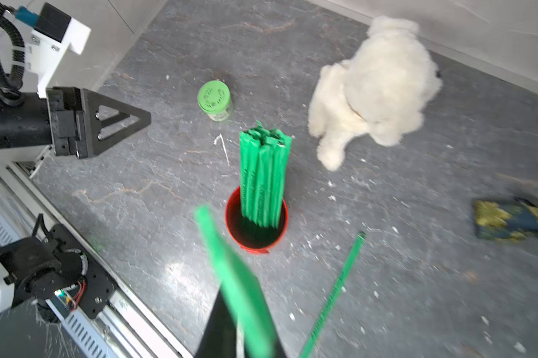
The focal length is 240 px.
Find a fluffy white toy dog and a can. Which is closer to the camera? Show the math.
Fluffy white toy dog: at (374, 90), depth ≈ 30.0 cm
Can: at (214, 93), depth ≈ 50.0 cm
Comparison: 30.0 < 50.0
Closer: fluffy white toy dog
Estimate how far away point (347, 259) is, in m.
0.422
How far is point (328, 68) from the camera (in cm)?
44.6
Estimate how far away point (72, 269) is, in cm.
46.4
